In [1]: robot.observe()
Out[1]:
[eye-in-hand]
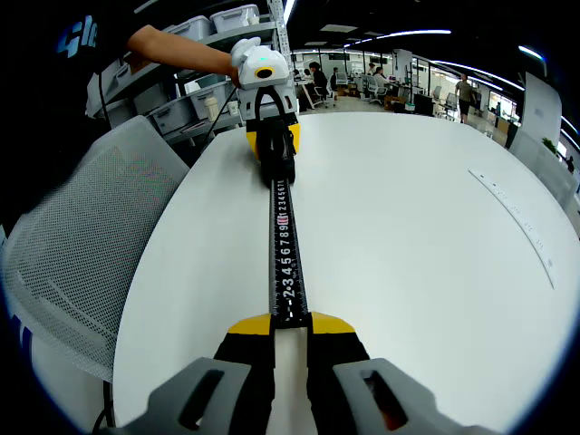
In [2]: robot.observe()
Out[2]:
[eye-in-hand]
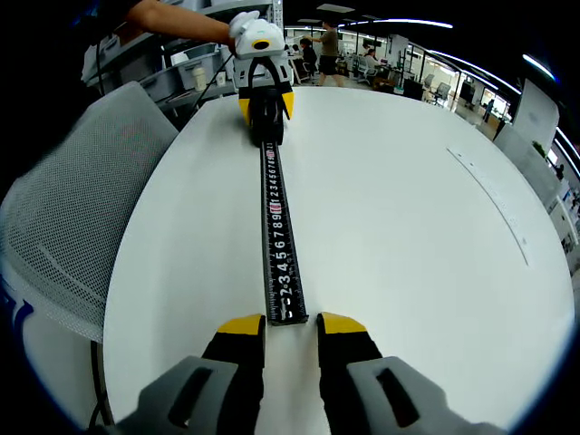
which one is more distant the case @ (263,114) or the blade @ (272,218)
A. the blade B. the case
B. the case
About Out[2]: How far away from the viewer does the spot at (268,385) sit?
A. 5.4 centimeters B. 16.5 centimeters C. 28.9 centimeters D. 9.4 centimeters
D. 9.4 centimeters
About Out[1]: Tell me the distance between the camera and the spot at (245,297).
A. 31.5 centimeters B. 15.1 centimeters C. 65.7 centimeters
B. 15.1 centimeters
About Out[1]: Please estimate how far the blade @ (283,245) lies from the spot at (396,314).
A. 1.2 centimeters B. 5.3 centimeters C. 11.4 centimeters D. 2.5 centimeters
C. 11.4 centimeters
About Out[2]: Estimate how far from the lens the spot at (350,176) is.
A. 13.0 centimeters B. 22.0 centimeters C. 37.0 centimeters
B. 22.0 centimeters
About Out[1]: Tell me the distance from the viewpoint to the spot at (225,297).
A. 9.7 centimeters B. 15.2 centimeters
B. 15.2 centimeters
